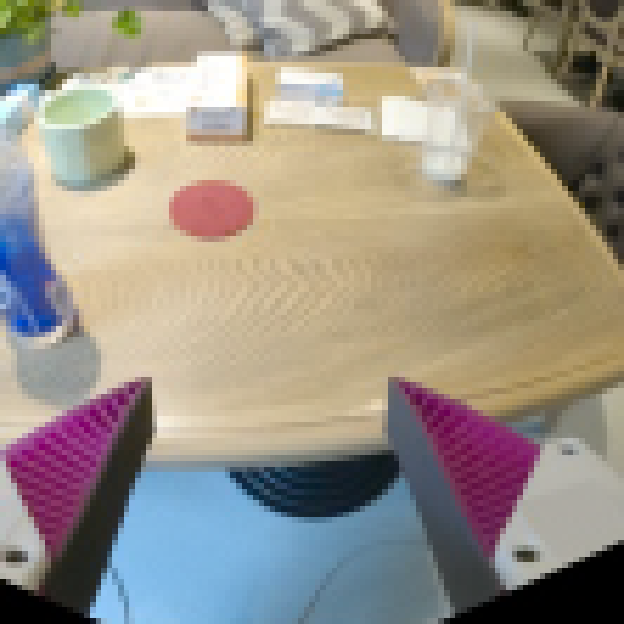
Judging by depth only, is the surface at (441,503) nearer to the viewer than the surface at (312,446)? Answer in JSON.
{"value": true}

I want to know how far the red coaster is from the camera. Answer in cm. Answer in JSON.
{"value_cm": 46.2}

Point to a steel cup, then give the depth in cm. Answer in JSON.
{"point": null, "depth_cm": null}

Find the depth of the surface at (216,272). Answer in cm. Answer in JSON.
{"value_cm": 42.0}

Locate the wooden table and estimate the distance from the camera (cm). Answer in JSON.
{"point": [317, 306], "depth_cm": 41.0}

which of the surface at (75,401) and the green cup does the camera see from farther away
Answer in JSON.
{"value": "green cup"}

